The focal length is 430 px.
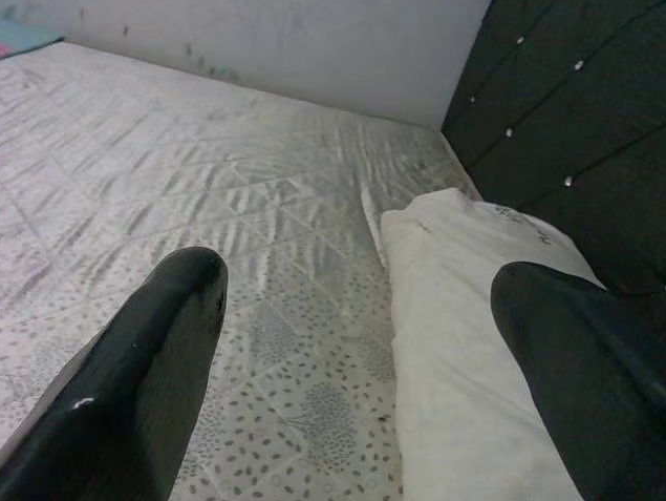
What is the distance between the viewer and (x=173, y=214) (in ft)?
2.35

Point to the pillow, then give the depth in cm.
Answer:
(469,345), 43.9 cm

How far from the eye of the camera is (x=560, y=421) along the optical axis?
0.08 m

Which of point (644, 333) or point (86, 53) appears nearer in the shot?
point (644, 333)

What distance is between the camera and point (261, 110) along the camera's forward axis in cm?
119.3

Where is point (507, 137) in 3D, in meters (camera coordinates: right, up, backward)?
(0.417, 0.270, -1.009)

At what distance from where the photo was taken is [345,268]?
0.72 metres

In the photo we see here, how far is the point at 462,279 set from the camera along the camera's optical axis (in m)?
0.51

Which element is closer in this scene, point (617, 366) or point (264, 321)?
point (617, 366)

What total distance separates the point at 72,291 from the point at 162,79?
86.3cm

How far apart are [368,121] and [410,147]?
6.94 inches

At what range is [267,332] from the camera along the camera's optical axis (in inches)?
22.36

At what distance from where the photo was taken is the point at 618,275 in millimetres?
657

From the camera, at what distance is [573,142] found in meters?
0.79

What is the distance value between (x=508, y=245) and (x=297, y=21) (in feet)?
3.28

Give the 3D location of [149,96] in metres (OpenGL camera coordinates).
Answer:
(-0.463, 0.390, -1.084)

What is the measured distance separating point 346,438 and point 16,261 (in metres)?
0.48

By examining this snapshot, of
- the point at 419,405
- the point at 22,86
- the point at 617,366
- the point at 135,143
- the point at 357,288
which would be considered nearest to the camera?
the point at 617,366
